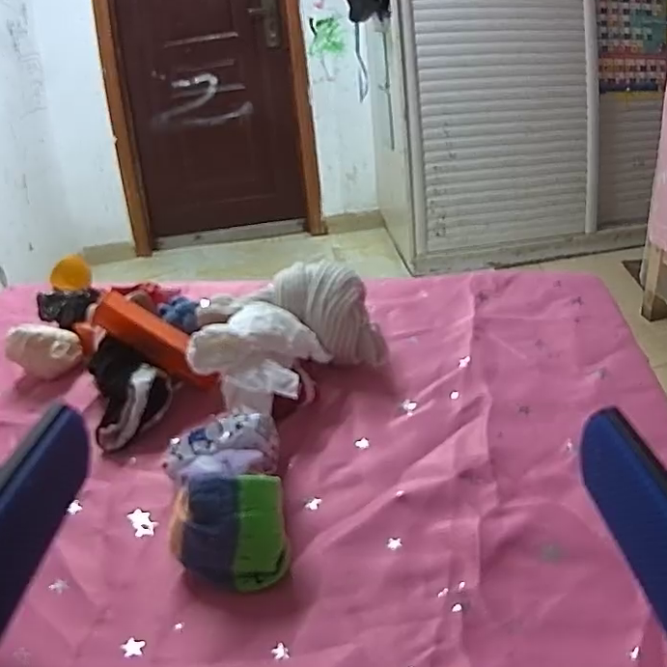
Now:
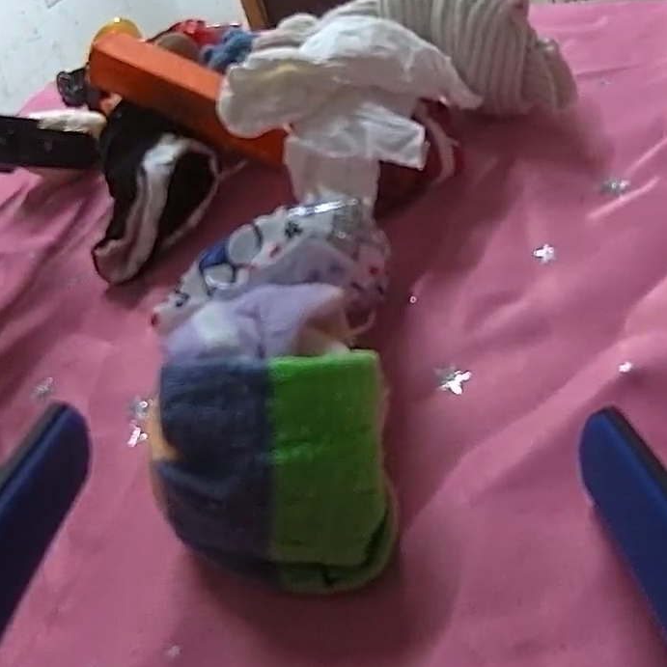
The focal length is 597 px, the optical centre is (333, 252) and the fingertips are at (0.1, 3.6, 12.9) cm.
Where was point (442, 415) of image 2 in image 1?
[307, 518]
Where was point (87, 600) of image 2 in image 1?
[121, 611]
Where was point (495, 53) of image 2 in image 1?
[341, 331]
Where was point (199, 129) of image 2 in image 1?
[162, 363]
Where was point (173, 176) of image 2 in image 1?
[150, 390]
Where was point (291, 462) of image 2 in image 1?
[248, 518]
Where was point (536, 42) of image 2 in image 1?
[366, 324]
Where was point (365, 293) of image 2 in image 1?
[269, 458]
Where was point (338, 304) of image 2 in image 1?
[260, 460]
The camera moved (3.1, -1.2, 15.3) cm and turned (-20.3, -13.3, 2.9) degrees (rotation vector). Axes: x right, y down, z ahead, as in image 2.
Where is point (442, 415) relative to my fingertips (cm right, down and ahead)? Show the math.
Match in image 1: (307, 518)
Lens distortion: too large to triangulate
Depth by eye ≈ 13.9 cm
Right of the camera = (x - centre x) × depth / focal length = (442 - 333) × 13.9 / 597 = 2.5 cm
Down from the camera = (y - centre y) × depth / focal length = (415 - 252) × 13.9 / 597 = 3.8 cm
From the fingertips = (right, down, depth) - fingertips = (2.5, 3.8, 13.9) - (0.1, 3.6, 12.9) = (2.4, 0.2, 1.0) cm
If I closed now, would that point be between the fingertips? maybe
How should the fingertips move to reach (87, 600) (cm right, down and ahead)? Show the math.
Match in image 1: (121, 611)
Lens distortion: too large to triangulate
Depth by eye ≈ 11.7 cm
Right of the camera ≈ -5.9 cm
Down from the camera ≈ 8.4 cm
From the fingertips = (right, down, depth) - fingertips = (-5.9, 8.4, 11.7) - (0.1, 3.6, 12.9) = (-6.0, 4.8, -1.2) cm
If I closed now, would that point be between the fingertips? no
